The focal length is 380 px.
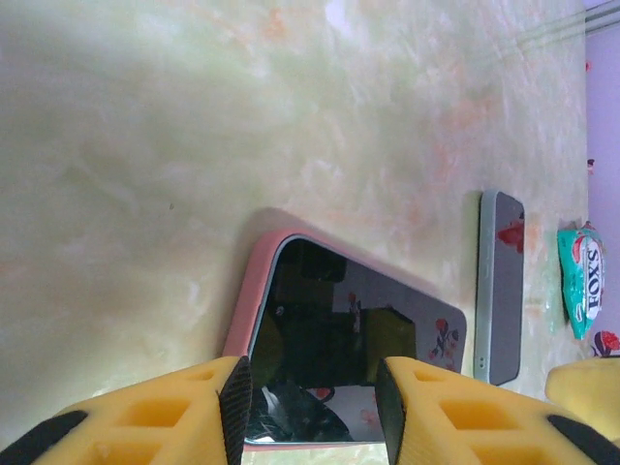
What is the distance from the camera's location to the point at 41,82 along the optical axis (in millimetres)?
93

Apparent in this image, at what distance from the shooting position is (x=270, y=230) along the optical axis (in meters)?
0.143

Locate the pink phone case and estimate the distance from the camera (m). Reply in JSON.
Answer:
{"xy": [254, 300], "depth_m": 0.124}

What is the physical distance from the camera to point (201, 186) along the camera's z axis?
124 mm

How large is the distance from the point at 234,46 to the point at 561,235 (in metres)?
0.473

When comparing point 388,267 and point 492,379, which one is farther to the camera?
point 492,379

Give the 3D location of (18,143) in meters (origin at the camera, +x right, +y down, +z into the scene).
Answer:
(-0.070, -0.021, 0.090)

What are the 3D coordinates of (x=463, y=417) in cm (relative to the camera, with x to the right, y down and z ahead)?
(2.5, 3.0, 6.0)

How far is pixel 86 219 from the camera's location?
0.328 feet

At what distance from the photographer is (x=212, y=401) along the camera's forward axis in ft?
0.216

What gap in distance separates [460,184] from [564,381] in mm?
135

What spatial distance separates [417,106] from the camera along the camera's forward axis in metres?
0.226

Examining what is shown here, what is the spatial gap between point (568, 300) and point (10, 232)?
550 mm

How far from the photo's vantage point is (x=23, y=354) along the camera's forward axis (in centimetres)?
9.0

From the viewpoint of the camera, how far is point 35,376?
9.1cm

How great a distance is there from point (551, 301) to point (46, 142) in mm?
499

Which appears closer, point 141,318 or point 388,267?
point 141,318

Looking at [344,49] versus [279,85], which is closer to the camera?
[279,85]
